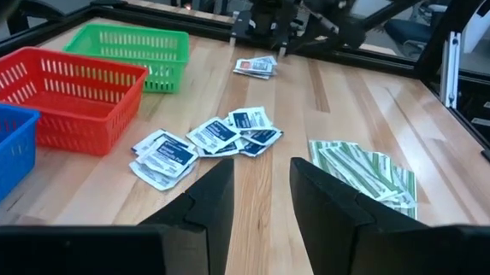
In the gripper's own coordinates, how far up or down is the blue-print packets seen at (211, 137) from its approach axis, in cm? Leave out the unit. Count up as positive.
-7.1
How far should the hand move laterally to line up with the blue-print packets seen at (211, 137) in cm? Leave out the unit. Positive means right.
-4.3
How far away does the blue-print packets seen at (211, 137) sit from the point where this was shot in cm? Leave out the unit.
32.7
